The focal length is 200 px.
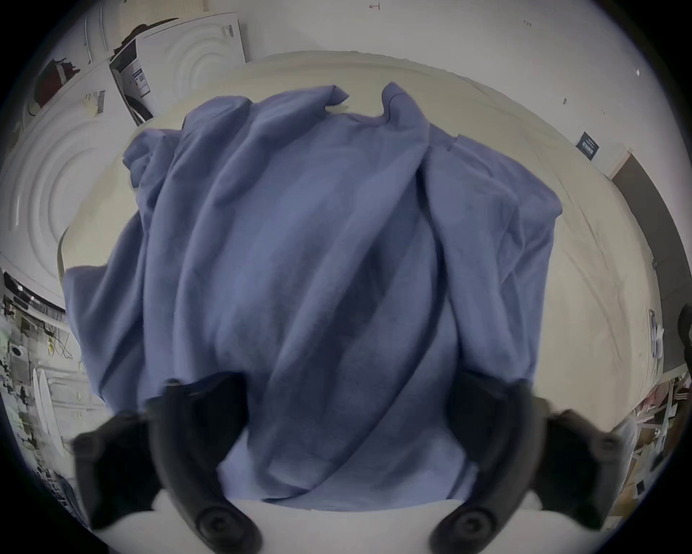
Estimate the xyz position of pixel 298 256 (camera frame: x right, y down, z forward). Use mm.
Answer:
(-25, -11, 104)

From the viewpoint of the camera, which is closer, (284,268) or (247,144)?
(284,268)

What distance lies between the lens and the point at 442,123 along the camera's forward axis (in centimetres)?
20.2

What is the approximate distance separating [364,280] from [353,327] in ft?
0.08

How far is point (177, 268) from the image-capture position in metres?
0.11

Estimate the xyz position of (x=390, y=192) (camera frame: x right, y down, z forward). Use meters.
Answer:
(0.027, -0.050, 0.113)

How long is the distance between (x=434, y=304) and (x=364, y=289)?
0.04m

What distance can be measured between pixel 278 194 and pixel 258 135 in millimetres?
63

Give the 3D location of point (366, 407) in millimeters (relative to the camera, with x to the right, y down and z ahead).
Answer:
(10, 64, 87)

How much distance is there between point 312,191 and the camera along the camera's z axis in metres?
0.12

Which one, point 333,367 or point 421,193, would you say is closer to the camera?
point 333,367

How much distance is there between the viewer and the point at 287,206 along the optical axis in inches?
4.73

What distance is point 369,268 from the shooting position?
0.11m

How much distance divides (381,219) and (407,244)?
0.88 inches

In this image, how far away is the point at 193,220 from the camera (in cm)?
12.2

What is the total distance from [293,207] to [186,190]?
0.10 meters

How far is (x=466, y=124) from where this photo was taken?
210mm

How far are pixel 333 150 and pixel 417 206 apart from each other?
0.08 metres

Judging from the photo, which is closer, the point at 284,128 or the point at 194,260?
the point at 194,260

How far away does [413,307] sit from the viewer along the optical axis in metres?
0.10

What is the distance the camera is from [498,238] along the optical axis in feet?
0.36
